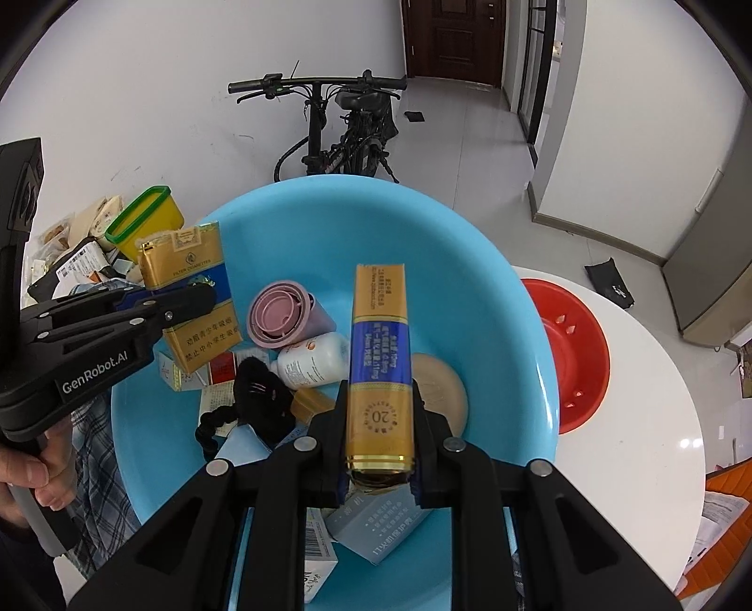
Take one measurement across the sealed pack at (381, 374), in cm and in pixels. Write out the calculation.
Physical size ≈ 2.0 cm
Opposite edges: (349, 376), (411, 374)
Size in the image = sqrt((411 - 349)^2 + (376 - 374)^2) = 62 px
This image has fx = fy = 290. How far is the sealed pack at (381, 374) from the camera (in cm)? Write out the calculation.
Depth = focal length * physical size / size in the image = 290 * 2.0 / 62 = 9.4 cm
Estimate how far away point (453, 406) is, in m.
0.178
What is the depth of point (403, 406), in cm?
8.3
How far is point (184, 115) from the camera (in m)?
0.599
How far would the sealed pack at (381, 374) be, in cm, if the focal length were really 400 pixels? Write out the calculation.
Depth = focal length * physical size / size in the image = 400 * 2.0 / 62 = 12.9 cm
